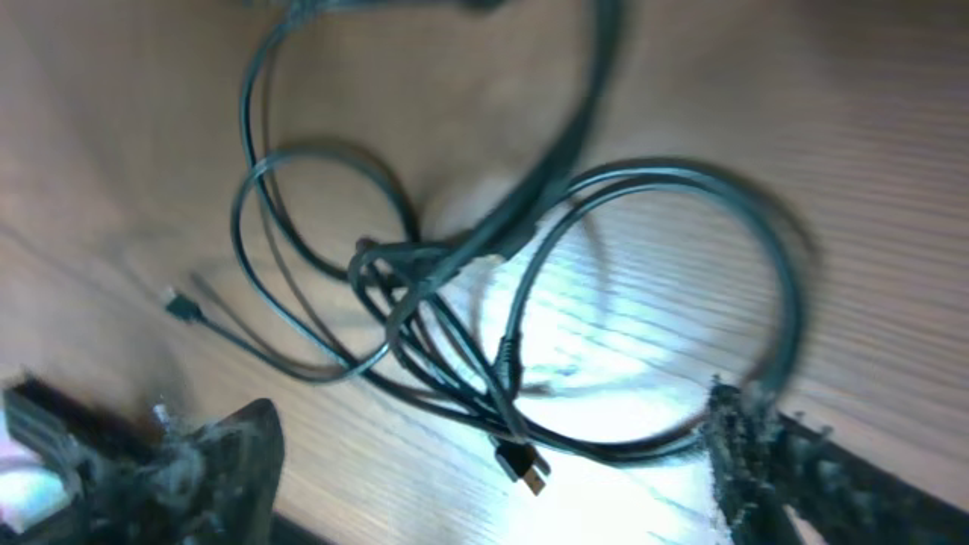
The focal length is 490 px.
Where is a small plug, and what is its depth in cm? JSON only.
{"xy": [526, 468], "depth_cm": 26.7}
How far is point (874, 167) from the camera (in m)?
0.186
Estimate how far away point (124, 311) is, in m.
0.397
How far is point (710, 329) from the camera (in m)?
0.222
